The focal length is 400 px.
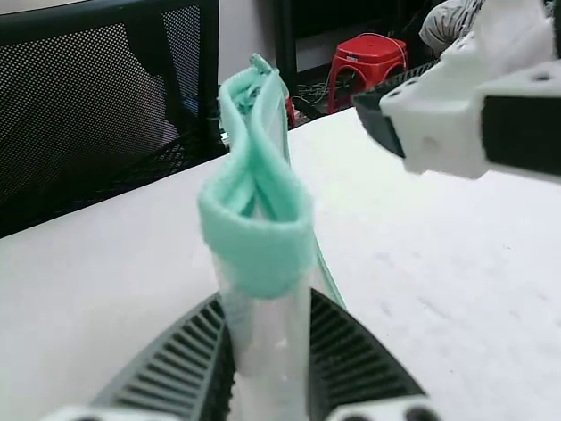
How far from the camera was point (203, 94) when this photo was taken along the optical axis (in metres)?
0.65

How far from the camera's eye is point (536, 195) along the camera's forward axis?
1.244 feet

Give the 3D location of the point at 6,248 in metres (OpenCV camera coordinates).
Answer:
(-0.274, 0.038, 0.404)

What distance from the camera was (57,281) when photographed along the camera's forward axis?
14.23 inches

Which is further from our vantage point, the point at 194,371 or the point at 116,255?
the point at 116,255

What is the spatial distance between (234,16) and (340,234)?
2.18 metres

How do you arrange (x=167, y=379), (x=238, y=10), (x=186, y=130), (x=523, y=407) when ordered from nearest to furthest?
(x=167, y=379)
(x=523, y=407)
(x=186, y=130)
(x=238, y=10)

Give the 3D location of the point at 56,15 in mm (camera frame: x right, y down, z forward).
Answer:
(-259, -225, 467)

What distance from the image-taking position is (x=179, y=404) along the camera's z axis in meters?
0.08

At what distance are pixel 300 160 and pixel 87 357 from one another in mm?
283

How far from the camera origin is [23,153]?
0.55m

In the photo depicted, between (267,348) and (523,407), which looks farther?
(523,407)

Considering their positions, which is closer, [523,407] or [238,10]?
[523,407]

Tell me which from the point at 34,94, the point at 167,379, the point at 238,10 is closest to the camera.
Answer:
the point at 167,379

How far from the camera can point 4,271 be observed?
38.0cm

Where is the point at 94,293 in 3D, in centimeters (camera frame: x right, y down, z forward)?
(-15.9, 7.1, 34.7)

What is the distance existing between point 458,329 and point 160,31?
0.51 meters

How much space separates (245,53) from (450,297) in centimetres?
231.3

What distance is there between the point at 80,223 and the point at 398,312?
0.32 metres

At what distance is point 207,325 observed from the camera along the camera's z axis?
10.4 cm

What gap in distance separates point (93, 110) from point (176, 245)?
30.1 centimetres

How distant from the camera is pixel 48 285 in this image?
0.36m

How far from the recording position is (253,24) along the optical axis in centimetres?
230.3
